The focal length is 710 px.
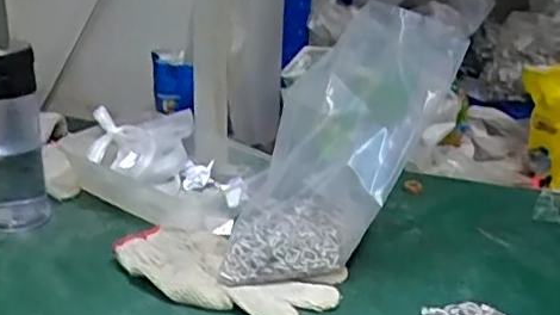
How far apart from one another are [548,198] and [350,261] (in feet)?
0.88

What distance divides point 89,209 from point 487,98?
146.8 centimetres

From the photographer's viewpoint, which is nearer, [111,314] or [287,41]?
[111,314]

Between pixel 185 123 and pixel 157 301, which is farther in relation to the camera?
pixel 185 123

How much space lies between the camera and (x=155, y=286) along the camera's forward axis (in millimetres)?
604

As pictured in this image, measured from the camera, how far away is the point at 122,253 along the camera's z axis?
65.2 centimetres

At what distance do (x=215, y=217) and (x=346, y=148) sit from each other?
192mm

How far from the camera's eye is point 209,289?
59.4 centimetres

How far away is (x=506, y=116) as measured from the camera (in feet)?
6.22

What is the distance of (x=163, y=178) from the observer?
808 mm

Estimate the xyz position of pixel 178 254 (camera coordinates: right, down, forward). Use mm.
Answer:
(-96, 91, 661)

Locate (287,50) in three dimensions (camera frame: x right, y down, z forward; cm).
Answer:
(2.3, -31.4, 208.6)

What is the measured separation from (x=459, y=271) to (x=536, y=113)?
1.04m

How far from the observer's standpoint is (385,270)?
2.185 ft

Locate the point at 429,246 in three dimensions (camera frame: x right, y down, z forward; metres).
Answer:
(0.149, 0.088, 0.704)

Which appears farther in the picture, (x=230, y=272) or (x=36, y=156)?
(x=36, y=156)

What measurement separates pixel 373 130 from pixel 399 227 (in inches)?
6.03

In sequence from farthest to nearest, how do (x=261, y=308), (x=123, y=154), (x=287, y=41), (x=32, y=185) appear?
1. (x=287, y=41)
2. (x=123, y=154)
3. (x=32, y=185)
4. (x=261, y=308)

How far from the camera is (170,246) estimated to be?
0.68m

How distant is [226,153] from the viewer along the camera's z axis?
2.835 ft

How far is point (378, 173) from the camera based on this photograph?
603mm

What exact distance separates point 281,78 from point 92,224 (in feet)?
4.37

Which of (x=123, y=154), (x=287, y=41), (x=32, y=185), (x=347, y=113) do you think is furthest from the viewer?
(x=287, y=41)
